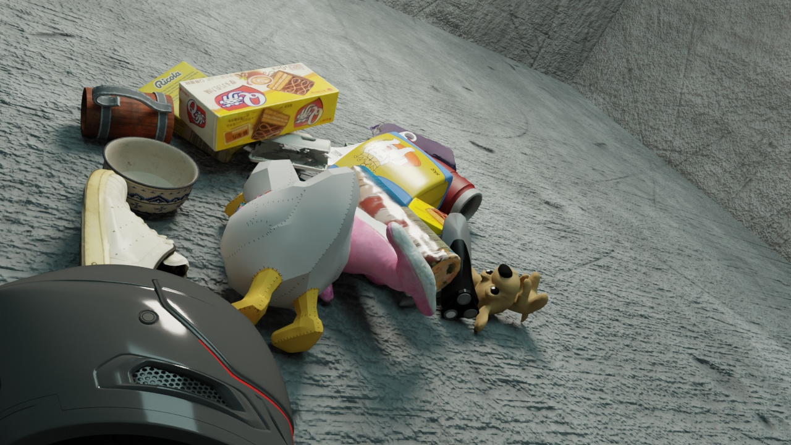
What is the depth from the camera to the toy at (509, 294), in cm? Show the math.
Edges: (478, 297), (548, 298)
Actual size across the view ~ 10.9 cm
Apparent size = sqrt((548 - 478)**2 + (298 - 297)**2) = 70 px
Focal length ~ 570 px
Depth = focal length * actual size / apparent size = 570 * 10.9 / 70 = 88.8 cm
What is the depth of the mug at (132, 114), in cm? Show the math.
Edges: (80, 114), (172, 118)
Actual size across the view ~ 13.0 cm
Apparent size = sqrt((172 - 80)**2 + (118 - 114)**2) = 92 px
Depth = focal length * actual size / apparent size = 570 * 13.0 / 92 = 80.5 cm
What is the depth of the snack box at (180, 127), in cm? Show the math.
Edges: (162, 73), (231, 158)
Actual size across the view ~ 18.0 cm
Apparent size = sqrt((231 - 162)**2 + (158 - 73)**2) = 109 px
Depth = focal length * actual size / apparent size = 570 * 18.0 / 109 = 94.1 cm
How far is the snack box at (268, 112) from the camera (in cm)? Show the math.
Edges: (181, 118), (338, 91)
Actual size across the view ~ 25.4 cm
Apparent size = sqrt((338 - 181)**2 + (118 - 91)**2) = 159 px
Depth = focal length * actual size / apparent size = 570 * 25.4 / 159 = 91.1 cm
